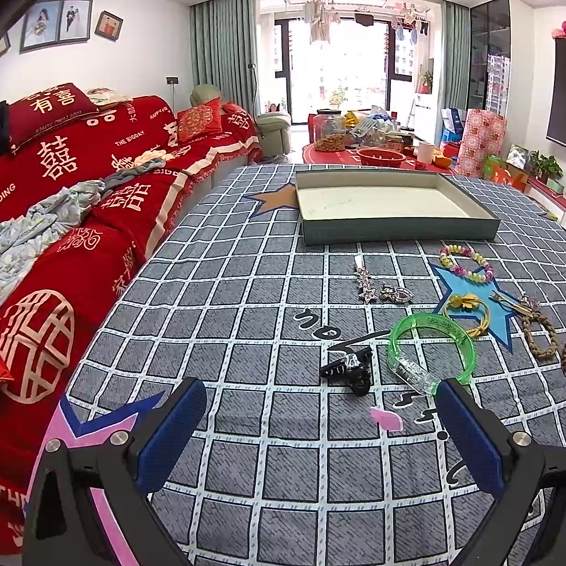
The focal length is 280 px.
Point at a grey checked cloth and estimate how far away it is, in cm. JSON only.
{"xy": [288, 479], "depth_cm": 14.2}
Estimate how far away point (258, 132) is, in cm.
216.8
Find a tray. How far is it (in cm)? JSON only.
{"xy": [348, 205], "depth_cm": 41.1}
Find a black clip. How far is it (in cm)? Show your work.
Location: (353, 370)
Opposite edges: (319, 370), (370, 371)
Size in the image = √((370 − 319)² + (371 − 370)²) = 51 px
Actual size ≈ 3.6 cm
Depth = focal length × actual size / size in the image = 280 × 3.6 / 51 = 19.8 cm
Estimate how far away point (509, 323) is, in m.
0.23
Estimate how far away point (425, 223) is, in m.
0.32
